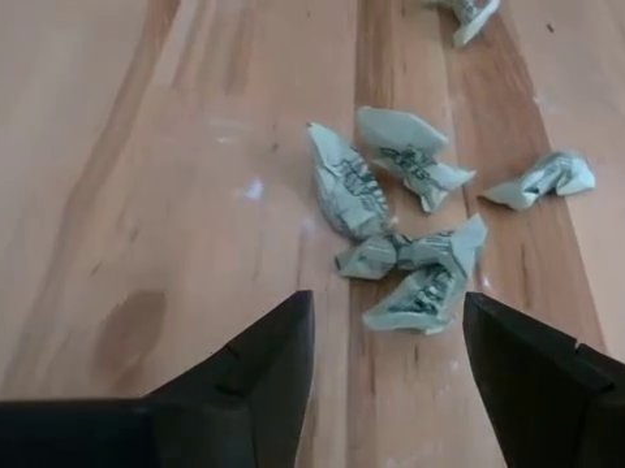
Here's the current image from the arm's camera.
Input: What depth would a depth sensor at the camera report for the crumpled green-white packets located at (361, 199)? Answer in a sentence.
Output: The camera is separated from the crumpled green-white packets located at (361, 199) by 14.9 cm.
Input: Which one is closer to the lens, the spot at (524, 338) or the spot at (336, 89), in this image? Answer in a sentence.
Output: Of the spot at (524, 338) and the spot at (336, 89), the lower depth value goes to the spot at (524, 338).
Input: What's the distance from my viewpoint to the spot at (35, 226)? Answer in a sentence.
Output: In camera coordinates, the spot at (35, 226) has a depth of 14.9 cm.
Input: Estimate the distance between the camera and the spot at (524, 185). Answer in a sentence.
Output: From the lens, the spot at (524, 185) is about 14.8 cm away.
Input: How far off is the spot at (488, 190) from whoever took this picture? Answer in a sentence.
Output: By my estimate, the spot at (488, 190) is 16.3 cm from the camera.
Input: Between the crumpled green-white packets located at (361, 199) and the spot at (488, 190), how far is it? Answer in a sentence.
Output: In the real scene, the spot at (488, 190) and the crumpled green-white packets located at (361, 199) are separated by 5.5 cm, point to point.
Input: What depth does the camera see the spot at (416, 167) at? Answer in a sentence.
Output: The range from the camera to the spot at (416, 167) is 15.2 cm.
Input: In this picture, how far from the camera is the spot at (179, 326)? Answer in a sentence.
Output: In this image, the depth of the spot at (179, 326) is roughly 13.3 cm.
